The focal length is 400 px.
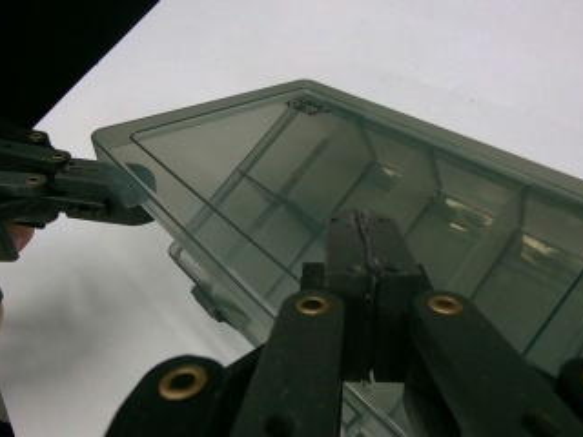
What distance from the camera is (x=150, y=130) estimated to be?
0.645 feet

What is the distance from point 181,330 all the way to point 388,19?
0.283 m

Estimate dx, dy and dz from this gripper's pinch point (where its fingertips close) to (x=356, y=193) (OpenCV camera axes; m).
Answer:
(0.021, -0.021, 0.121)

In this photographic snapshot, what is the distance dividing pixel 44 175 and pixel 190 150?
6.2 cm

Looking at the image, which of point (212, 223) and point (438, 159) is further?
point (438, 159)

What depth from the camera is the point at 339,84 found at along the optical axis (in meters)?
0.304

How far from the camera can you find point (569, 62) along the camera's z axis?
22.4 cm

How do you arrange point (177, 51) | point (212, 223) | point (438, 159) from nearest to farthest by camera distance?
point (212, 223) → point (438, 159) → point (177, 51)

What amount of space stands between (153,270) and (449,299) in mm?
263

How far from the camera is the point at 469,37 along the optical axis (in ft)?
0.880

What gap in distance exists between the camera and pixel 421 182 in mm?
206

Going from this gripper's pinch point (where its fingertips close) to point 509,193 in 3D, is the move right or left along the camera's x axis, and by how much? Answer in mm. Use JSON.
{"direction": "right", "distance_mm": 78}

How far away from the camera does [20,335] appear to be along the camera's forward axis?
1.086 feet

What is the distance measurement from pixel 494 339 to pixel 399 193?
0.468ft

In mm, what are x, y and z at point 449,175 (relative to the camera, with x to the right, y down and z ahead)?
(83, -22, 202)

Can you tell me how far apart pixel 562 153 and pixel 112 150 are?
227 millimetres

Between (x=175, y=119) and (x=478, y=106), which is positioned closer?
(x=175, y=119)

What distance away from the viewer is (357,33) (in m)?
0.323

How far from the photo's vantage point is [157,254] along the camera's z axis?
0.304 m

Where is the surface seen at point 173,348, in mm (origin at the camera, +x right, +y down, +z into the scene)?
(-74, 83, 258)

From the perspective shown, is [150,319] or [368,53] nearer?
[150,319]

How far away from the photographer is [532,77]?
0.758 ft

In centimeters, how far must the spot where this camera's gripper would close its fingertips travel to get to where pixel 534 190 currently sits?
10.2

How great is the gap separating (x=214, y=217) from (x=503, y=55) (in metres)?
0.217

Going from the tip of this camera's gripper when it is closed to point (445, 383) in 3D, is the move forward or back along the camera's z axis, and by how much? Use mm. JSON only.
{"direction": "back", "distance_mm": 56}

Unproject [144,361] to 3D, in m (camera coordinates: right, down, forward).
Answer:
(-0.094, 0.093, 0.264)

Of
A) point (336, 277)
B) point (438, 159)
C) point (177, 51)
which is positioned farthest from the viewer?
point (177, 51)
